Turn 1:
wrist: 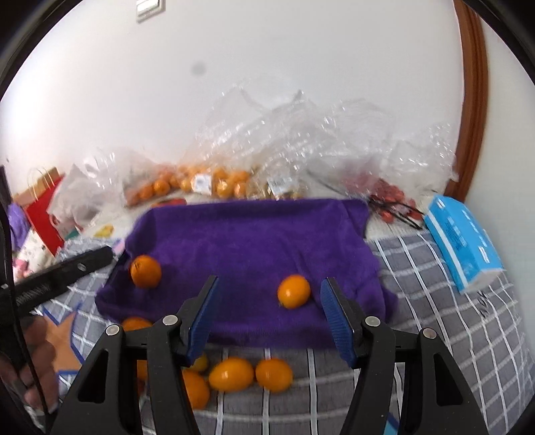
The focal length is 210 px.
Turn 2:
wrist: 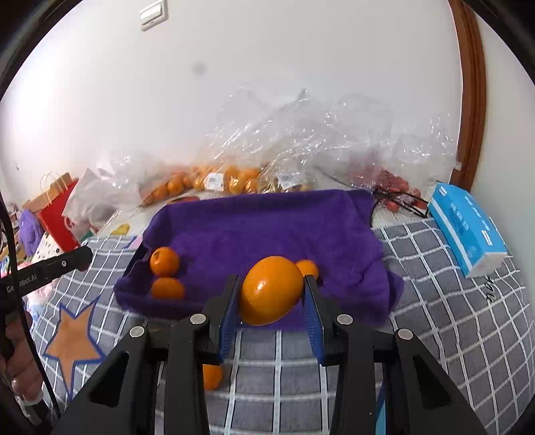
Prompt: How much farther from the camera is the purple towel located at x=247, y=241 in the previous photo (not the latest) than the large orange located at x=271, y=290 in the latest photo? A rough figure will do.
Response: 0.20m

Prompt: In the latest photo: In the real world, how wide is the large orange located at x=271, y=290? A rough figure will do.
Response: 0.04m

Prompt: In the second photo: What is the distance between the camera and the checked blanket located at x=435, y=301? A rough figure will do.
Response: 0.18m

